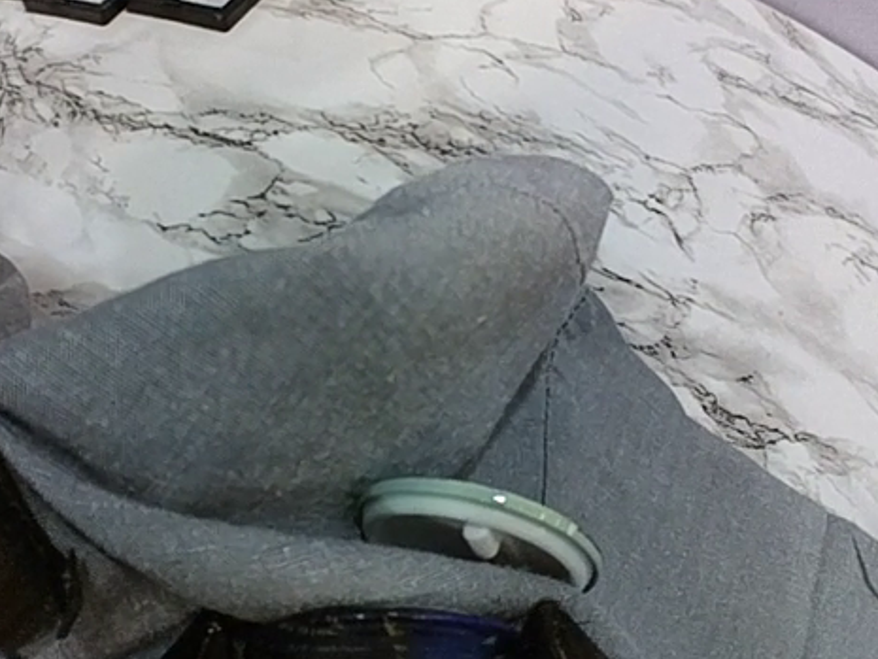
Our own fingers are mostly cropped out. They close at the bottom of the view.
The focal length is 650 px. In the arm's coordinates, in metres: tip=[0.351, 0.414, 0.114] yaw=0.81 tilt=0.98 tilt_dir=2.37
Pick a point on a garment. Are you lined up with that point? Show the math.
Garment: at (193, 429)
Spot straight below the gripper: (378, 636)
Offset right in the image ≈ -0.021 m
Offset up in the image ≈ 0.022 m
Image right, in the arm's axes = (cos(yaw), sin(yaw)) = (cos(0.81), sin(0.81)) = (0.689, 0.724)
Image up, in the arm's axes = (-sin(yaw), cos(yaw)) = (-0.724, 0.689)
Move = offset right × image right + offset up × image up = -0.021 × (0.689, 0.724) + 0.022 × (-0.724, 0.689) = (-0.030, 0.000) m
Target = tip + move = (0.351, 0.414) + (-0.030, 0.000) = (0.321, 0.414) m
Length of the move = √((-0.030)² + 0.000²) = 0.030 m
Lined up (within 0.02 m)? 0.030 ≥ 0.02, so no
